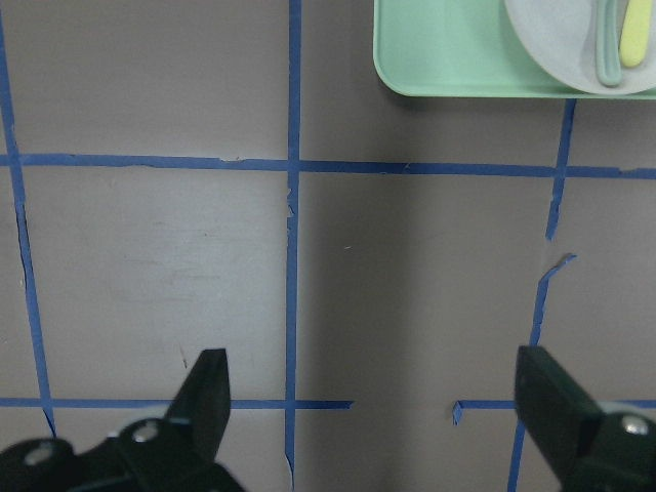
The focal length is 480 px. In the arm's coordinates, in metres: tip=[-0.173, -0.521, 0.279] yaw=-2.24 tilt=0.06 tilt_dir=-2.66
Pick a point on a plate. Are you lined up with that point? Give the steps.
Plate: at (557, 30)
Spot straight below the gripper: (338, 216)
Offset right in the image ≈ 0.184 m
Offset up in the image ≈ 0.152 m
Image right, in the arm's axes = (cos(yaw), sin(yaw)) = (cos(-2.24), sin(-2.24)) = (-0.620, -0.784)
Image up, in the arm's axes = (-sin(yaw), cos(yaw)) = (0.784, -0.620)
Move = offset right × image right + offset up × image up = 0.184 × (-0.620, -0.784) + 0.152 × (0.784, -0.620) = (0.005, -0.238) m
Target = tip + move = (-0.173, -0.521) + (0.005, -0.238) = (-0.168, -0.759) m
Distance to move = √(0.005² + (-0.238)²) = 0.238 m
Lined up (within 0.02 m)? 0.238 ≥ 0.02, so no
